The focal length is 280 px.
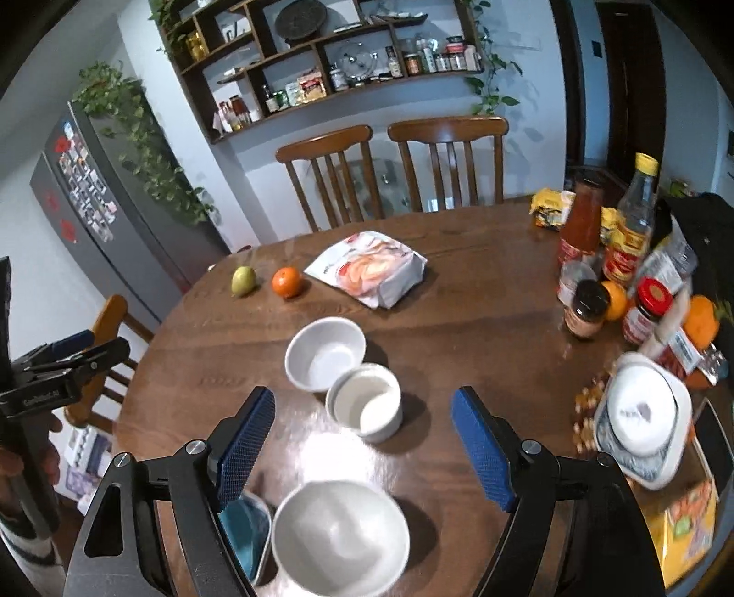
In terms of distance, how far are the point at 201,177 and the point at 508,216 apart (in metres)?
1.43

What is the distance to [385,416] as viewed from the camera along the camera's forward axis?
1.091 ft

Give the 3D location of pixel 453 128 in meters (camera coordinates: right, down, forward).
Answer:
(0.320, -0.672, 0.829)

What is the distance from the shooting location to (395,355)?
1.315 ft

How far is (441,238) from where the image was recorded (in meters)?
0.55

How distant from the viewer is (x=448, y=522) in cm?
23.5

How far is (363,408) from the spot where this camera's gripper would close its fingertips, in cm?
23.3

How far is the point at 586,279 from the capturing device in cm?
30.1

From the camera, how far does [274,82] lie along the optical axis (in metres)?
0.93

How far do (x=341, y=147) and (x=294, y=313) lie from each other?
0.89 metres

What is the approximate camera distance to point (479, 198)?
1.34 metres

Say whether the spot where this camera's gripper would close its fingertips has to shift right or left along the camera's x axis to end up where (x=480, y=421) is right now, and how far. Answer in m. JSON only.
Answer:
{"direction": "right", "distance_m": 0.040}

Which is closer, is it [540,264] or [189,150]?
[540,264]

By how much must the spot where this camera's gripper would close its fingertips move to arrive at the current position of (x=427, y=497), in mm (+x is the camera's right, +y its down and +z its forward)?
(68, 167, 133)

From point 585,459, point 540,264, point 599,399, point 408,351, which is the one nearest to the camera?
point 585,459

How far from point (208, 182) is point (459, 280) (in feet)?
4.57

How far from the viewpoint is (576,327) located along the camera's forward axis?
0.31 meters

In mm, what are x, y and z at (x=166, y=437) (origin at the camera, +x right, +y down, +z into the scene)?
(-370, 230, 395)

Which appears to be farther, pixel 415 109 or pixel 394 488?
pixel 415 109

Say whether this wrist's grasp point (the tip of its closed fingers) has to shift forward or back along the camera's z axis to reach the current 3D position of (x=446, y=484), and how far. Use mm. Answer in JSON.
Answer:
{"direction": "forward", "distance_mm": 138}

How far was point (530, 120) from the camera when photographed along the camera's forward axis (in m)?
0.96

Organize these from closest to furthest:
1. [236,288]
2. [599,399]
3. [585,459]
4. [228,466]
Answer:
[228,466] < [585,459] < [599,399] < [236,288]

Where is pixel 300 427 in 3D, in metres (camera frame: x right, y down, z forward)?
(-0.088, 0.156, 0.361)

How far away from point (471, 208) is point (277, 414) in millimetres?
588

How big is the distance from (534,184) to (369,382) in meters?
1.51

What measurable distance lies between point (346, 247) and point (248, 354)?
291mm

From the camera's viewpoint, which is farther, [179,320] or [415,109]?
[415,109]
